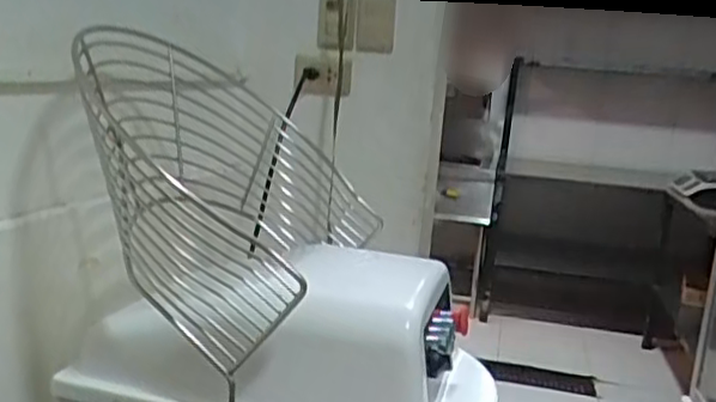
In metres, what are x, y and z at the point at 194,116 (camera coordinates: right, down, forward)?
(-0.226, -0.117, 1.009)

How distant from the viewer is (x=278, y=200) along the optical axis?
1138 millimetres

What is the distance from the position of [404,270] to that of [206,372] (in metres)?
0.307

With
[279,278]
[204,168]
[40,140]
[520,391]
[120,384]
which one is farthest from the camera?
[520,391]

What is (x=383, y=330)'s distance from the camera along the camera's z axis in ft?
2.639

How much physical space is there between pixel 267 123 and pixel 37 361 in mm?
451

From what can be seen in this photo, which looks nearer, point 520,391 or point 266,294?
point 266,294

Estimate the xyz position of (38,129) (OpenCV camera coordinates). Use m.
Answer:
(-0.409, -0.091, 0.936)

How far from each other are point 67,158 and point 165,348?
0.326 metres

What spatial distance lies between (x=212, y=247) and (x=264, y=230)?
0.373m

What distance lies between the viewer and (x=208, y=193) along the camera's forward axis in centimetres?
106.4

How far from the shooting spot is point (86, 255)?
40.21 inches

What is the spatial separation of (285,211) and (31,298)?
0.381 m

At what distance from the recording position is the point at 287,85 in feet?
5.518

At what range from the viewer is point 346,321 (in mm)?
790

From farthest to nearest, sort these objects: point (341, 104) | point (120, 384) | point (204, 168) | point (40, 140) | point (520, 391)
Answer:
1. point (520, 391)
2. point (341, 104)
3. point (204, 168)
4. point (40, 140)
5. point (120, 384)

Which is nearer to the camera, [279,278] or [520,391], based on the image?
[279,278]

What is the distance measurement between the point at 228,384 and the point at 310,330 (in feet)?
0.373

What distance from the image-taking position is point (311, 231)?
1.131 metres

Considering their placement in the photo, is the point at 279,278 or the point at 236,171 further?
the point at 236,171

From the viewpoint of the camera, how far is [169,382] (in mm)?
839

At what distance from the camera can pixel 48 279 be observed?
3.151ft

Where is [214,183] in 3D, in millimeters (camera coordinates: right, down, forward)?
(-208, -25, 1060)
